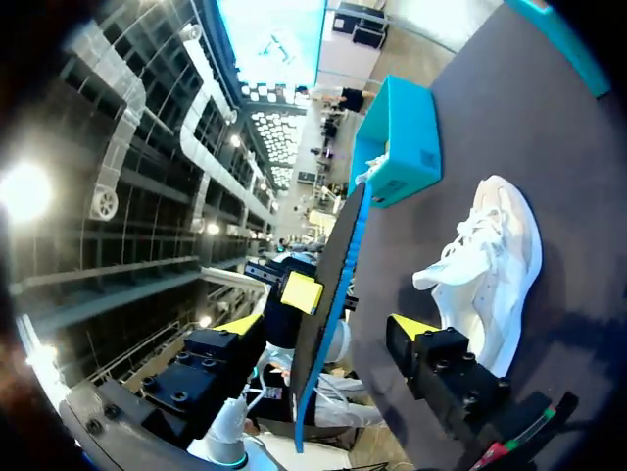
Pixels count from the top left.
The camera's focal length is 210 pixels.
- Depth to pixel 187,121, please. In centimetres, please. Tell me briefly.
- From the lens, pixel 187,121 is about 367.0 cm away.
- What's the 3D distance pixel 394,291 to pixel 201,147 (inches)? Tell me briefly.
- The direct distance between pixel 394,291 and pixel 201,147 works out to 244.6 in.
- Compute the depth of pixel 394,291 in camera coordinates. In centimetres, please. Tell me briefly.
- The camera sees pixel 394,291 at a depth of 56.7 cm.
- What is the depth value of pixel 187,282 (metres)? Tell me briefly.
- Pixel 187,282 is at a depth of 5.117 m.
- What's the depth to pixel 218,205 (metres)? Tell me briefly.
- Pixel 218,205 sits 6.385 m from the camera.
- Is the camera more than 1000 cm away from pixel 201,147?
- No.
